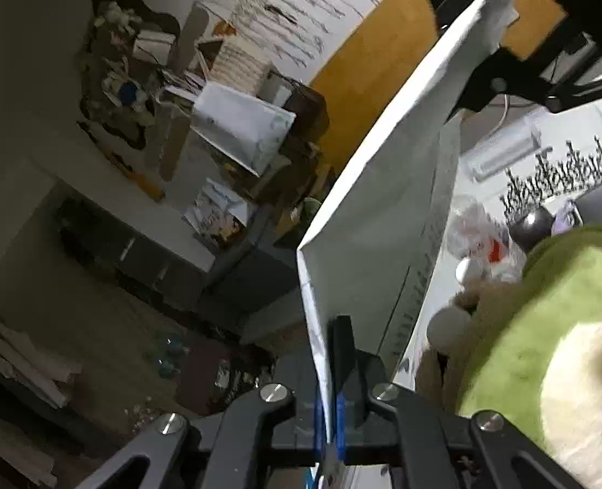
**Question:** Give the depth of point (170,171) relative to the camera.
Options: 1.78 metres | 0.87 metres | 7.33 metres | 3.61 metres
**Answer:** 1.78 metres

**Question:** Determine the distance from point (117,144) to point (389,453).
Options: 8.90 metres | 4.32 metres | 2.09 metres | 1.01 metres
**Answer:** 2.09 metres

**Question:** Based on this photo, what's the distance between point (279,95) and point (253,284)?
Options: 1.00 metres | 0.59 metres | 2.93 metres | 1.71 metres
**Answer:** 1.00 metres

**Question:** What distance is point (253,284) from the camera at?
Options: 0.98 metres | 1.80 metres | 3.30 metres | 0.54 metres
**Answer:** 1.80 metres

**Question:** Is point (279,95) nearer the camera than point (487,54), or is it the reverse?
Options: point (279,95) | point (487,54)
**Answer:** point (487,54)

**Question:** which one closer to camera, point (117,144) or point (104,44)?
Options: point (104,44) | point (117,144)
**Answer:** point (104,44)

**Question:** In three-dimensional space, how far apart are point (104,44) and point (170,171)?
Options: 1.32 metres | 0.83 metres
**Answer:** 0.83 metres

